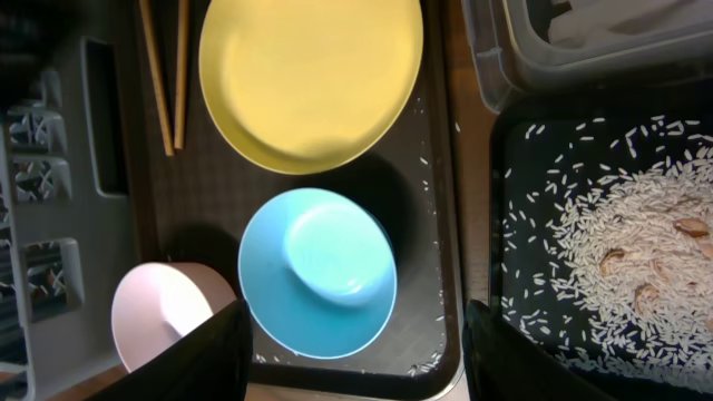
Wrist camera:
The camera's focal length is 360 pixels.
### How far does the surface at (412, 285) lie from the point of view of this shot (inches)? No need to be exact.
around 11 inches

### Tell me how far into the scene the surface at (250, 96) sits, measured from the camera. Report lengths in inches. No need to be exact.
around 12 inches

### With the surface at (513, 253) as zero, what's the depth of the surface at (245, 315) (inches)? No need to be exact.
around -6 inches

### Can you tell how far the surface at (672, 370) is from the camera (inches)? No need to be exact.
around 9 inches

